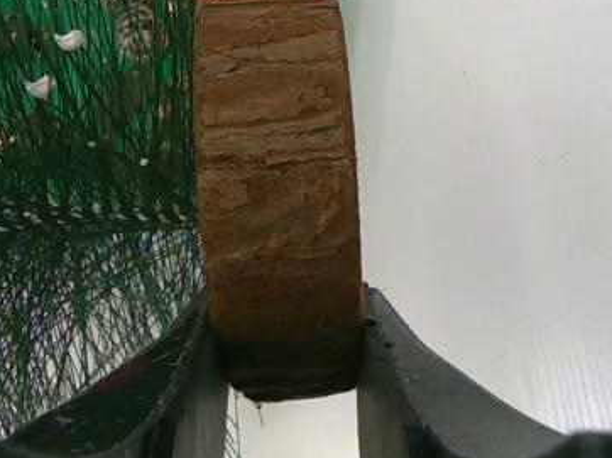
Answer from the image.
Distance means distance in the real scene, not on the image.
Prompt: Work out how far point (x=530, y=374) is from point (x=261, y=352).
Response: 34.7 centimetres

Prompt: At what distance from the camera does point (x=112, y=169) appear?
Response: 15.6 centimetres

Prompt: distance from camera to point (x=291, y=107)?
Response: 10.8 centimetres

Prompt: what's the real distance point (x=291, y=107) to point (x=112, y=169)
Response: 6.5 centimetres

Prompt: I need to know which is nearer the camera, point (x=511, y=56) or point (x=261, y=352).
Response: point (x=261, y=352)

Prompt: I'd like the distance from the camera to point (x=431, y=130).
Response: 46.8 centimetres

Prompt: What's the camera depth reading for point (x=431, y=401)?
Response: 8.6 centimetres

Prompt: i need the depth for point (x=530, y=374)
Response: 41.2 centimetres

